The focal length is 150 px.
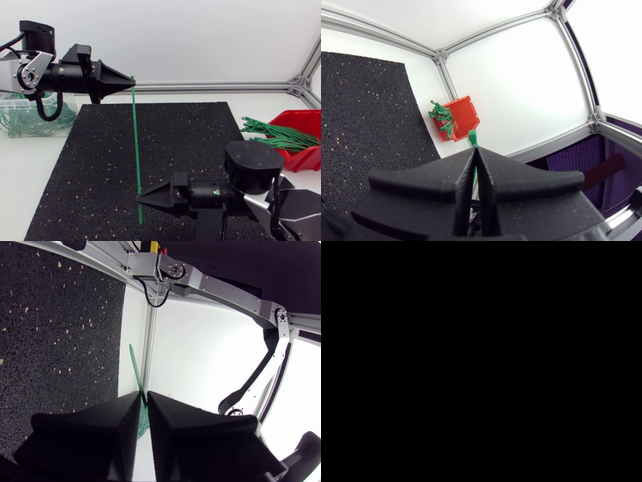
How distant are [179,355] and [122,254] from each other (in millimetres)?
597

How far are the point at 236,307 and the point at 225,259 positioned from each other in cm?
236.0

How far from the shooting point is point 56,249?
4.10 inches

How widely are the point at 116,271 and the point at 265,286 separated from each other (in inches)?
125.46

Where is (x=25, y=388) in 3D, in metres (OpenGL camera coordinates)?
(-0.145, -0.032, -0.115)

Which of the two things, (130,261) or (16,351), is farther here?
(130,261)

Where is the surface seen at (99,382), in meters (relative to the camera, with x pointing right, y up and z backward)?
(-0.129, -0.047, -0.307)

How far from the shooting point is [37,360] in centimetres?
13.1

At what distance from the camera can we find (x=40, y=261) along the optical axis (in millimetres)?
96

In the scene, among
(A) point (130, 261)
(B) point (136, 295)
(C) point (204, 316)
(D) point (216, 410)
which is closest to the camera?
(A) point (130, 261)

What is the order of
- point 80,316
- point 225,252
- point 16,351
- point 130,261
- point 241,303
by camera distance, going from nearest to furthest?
point 16,351
point 80,316
point 130,261
point 241,303
point 225,252

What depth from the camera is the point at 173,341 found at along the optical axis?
766mm

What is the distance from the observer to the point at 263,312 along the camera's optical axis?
0.290m

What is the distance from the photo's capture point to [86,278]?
0.186 m

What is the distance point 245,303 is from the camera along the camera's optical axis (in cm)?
30.0

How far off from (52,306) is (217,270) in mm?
2901

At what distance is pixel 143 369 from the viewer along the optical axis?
2.589 ft

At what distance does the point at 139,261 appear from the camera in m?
0.276

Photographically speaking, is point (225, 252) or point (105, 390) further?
point (225, 252)

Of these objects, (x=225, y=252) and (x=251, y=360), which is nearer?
(x=251, y=360)

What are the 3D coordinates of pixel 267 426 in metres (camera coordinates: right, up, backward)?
(0.694, -0.416, -0.728)

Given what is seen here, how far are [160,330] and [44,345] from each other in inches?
25.50

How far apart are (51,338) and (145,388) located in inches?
27.71
